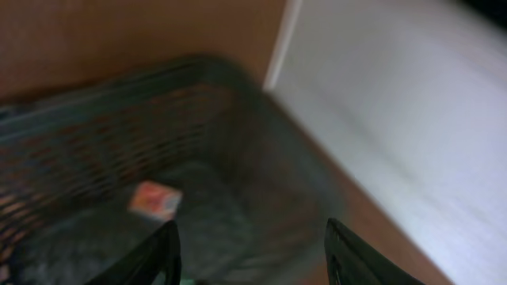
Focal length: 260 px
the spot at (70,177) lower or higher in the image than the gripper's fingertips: Higher
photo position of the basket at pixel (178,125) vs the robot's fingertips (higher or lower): Higher
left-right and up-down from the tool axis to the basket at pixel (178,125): Left 137 mm, down 104 mm
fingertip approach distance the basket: 361 mm
